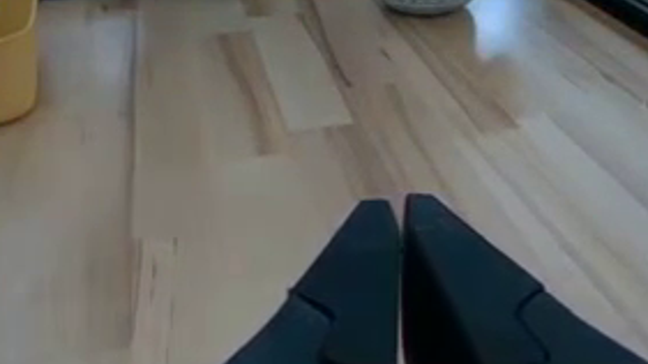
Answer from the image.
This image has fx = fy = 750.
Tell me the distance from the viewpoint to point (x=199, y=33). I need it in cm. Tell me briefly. Point (x=199, y=33) has a depth from the camera of 60.4 centimeters.
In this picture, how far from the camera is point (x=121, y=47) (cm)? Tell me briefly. The camera is separated from point (x=121, y=47) by 57.7 centimeters.
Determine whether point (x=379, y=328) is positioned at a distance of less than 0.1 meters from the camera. Yes
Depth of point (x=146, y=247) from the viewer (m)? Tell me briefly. In camera coordinates, point (x=146, y=247) has a depth of 0.363 meters.
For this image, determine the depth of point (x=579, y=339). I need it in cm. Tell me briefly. From the viewpoint of this photo, point (x=579, y=339) is 6.8 centimeters away.
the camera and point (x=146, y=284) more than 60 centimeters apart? No
